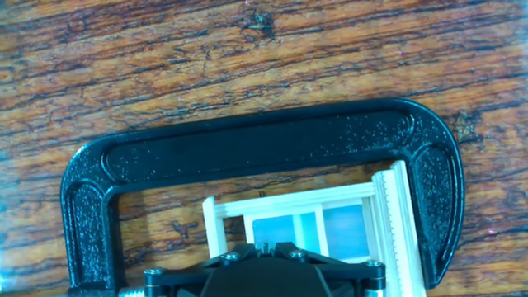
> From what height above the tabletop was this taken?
29.0 cm.
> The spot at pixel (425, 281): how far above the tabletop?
2.2 cm.
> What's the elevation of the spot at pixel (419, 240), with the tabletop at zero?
2.2 cm.
